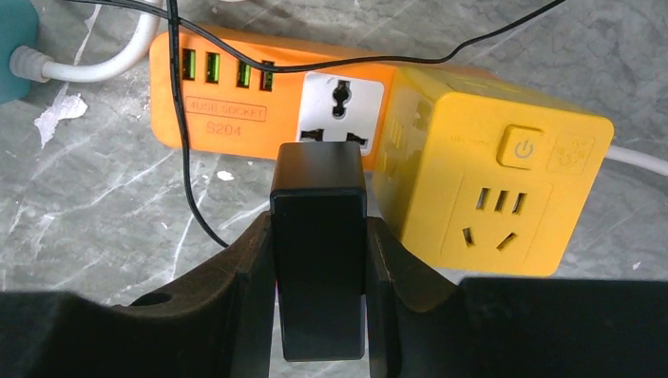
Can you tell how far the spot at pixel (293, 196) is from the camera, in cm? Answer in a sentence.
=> The estimated depth of the spot at pixel (293, 196) from the camera is 12.5 cm.
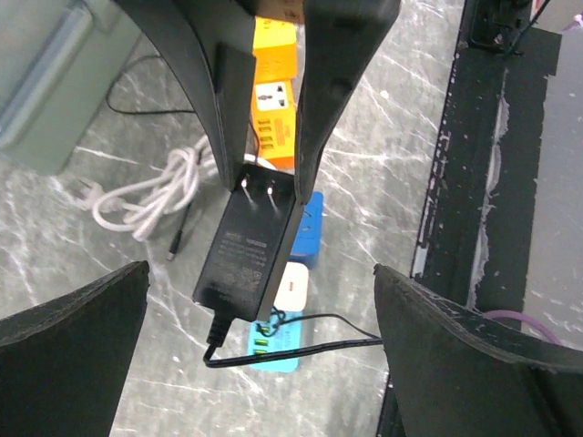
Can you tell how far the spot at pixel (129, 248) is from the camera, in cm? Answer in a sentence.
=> The estimated depth of the spot at pixel (129, 248) from the camera is 43.0 cm.
